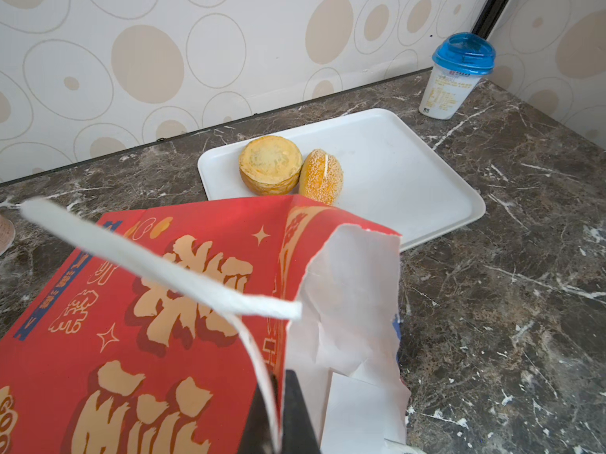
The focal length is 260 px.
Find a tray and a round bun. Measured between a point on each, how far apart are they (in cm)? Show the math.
Tray: pixel (404, 190), depth ~ 41.2 cm
Round bun: pixel (270, 159), depth ~ 36.7 cm
Offset across the image ~ 21.0 cm
Depth offset = 41.2 - 36.7 = 4.5 cm
Distance = sqrt(offset across the image**2 + depth offset**2) = sqrt(21.0**2 + 4.5**2) = 21.5 cm
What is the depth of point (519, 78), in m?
0.622
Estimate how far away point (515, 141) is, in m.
0.490
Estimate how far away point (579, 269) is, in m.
0.350
